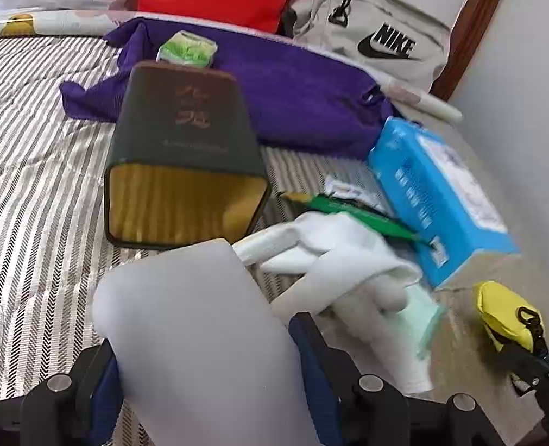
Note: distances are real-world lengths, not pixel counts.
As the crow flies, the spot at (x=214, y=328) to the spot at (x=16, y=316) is 111 mm.
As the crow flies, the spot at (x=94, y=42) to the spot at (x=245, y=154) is 340 mm.
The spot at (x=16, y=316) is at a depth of 122 mm.
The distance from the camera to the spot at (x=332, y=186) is 283 mm.
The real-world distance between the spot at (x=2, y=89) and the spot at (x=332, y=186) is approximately 331 mm.
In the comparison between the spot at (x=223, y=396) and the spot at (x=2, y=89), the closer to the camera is the spot at (x=223, y=396).
